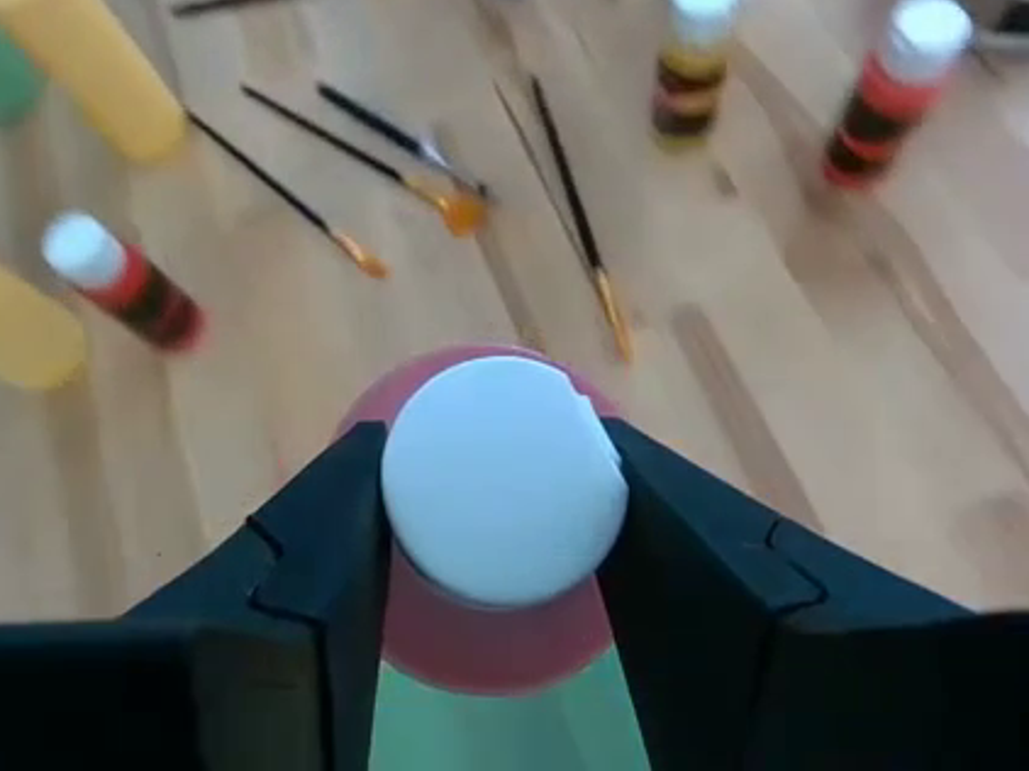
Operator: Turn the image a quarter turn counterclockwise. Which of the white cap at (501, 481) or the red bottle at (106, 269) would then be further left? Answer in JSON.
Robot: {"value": "the red bottle"}
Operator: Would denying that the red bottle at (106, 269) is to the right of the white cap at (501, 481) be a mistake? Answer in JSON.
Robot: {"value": "no"}
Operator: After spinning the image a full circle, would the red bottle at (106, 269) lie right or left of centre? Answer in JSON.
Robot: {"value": "left"}
